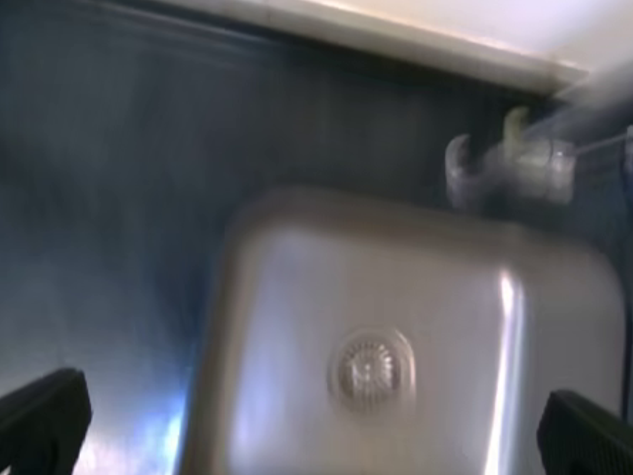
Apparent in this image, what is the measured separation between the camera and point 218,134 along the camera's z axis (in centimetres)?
41.9

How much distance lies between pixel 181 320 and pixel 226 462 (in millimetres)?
128

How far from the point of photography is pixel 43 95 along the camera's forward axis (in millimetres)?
398

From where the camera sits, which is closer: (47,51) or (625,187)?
(47,51)

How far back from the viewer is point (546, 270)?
48.4cm

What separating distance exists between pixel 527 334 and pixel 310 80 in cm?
32.9

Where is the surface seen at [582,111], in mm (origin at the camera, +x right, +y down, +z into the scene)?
(243, -115, 425)

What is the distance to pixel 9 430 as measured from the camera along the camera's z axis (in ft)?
0.24

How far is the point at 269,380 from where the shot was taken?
413 mm

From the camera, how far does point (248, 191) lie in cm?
41.9

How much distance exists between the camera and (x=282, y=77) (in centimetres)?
43.4

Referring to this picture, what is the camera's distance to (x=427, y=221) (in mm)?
459

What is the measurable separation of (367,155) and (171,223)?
7.50 inches

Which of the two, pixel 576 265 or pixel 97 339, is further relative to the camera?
pixel 576 265

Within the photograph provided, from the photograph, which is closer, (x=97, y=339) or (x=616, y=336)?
(x=97, y=339)

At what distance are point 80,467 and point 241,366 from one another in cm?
15.1

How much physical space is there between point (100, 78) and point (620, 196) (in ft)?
1.74

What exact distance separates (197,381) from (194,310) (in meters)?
0.06

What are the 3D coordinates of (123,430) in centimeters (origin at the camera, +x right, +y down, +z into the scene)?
(-16.2, 16.1, 38.5)

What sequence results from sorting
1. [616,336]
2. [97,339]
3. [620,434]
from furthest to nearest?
[616,336]
[97,339]
[620,434]

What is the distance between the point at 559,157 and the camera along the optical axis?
1.340 feet

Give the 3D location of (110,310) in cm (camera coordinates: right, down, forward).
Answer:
(-17.6, 6.3, 39.5)

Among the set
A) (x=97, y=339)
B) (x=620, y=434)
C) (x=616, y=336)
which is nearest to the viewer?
(x=620, y=434)
